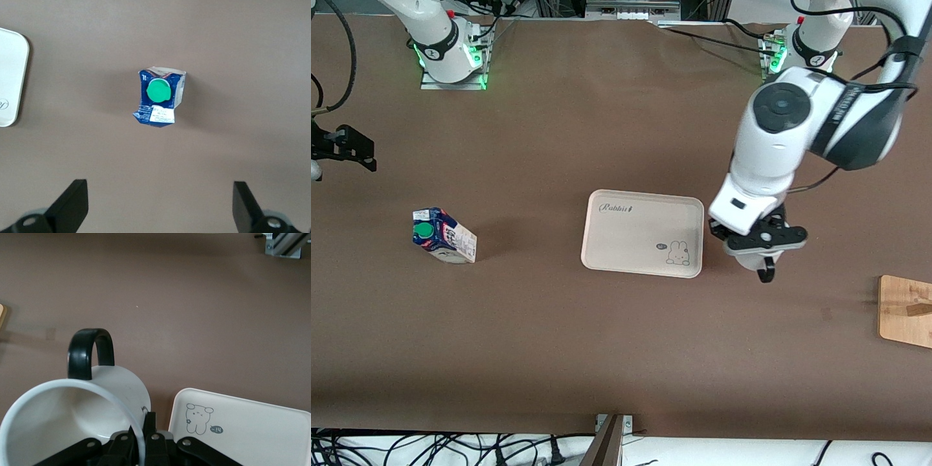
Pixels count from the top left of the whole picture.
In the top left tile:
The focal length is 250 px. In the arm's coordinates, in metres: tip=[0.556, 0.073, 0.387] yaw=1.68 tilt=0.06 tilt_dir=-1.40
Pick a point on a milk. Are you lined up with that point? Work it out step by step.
Milk: pixel (159, 97)
Going straight down, the gripper lands at: (182, 103)
Gap right in the image: about -0.026 m
Gap up in the image: about 0.037 m
Image right, in the arm's axes = (cos(yaw), sin(yaw)) = (cos(1.68), sin(1.68)) = (-0.109, 0.994)
Image up, in the arm's axes = (-sin(yaw), cos(yaw)) = (-0.994, -0.109)
Move = gap right * image right + gap up * image up = -0.026 * (-0.109, 0.994) + 0.037 * (-0.994, -0.109) = (-0.034, -0.030) m
Target = tip + move = (0.556, 0.073) + (-0.034, -0.030) = (0.522, 0.043) m
Distance to move = sqrt((-0.034)^2 + (-0.030)^2) = 0.045 m
Lined up (within 0.02 m)? 0.045 >= 0.02, so no
